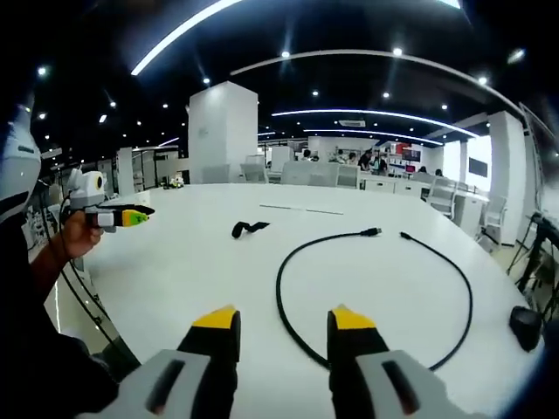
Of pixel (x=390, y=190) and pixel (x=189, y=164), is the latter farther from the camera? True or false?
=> true
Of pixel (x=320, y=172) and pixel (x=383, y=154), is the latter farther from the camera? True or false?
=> true
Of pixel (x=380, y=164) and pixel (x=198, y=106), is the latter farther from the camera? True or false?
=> false
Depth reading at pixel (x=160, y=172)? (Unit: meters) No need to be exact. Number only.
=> 5.5
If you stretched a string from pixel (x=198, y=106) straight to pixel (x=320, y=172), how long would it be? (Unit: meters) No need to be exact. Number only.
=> 2.9
